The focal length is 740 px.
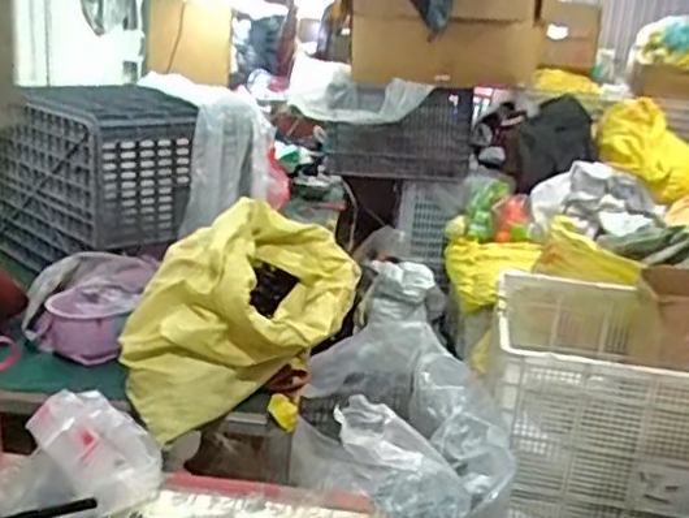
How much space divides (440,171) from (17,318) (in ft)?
4.548

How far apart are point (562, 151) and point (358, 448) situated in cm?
167.7

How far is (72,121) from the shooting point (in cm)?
127.4

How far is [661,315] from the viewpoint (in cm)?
179.8

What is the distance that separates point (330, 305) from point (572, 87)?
973mm

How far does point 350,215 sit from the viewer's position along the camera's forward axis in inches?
101.34

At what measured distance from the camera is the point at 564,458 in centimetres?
193.3

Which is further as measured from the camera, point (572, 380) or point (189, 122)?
point (572, 380)

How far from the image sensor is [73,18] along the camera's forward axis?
7.128 feet

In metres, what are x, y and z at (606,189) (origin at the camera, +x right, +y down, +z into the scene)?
(0.823, -0.219, 2.320)

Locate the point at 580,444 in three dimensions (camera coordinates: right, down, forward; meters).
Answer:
(0.608, 0.478, 1.903)

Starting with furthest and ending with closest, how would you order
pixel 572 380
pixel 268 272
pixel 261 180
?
pixel 572 380 > pixel 261 180 > pixel 268 272

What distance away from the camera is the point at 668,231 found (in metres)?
2.390

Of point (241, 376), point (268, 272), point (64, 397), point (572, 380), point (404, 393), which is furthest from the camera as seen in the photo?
point (404, 393)

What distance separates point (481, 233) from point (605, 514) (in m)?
0.986

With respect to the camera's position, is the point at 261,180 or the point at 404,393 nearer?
the point at 261,180

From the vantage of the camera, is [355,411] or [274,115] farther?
[274,115]

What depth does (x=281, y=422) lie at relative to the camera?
1.217m

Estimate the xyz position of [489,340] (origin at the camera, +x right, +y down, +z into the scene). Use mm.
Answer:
(518, 290, 2635)

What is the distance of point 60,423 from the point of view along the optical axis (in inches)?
32.26

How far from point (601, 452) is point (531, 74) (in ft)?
3.170

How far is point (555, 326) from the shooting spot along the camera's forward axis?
242.6 cm

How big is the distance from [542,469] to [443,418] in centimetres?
31.4
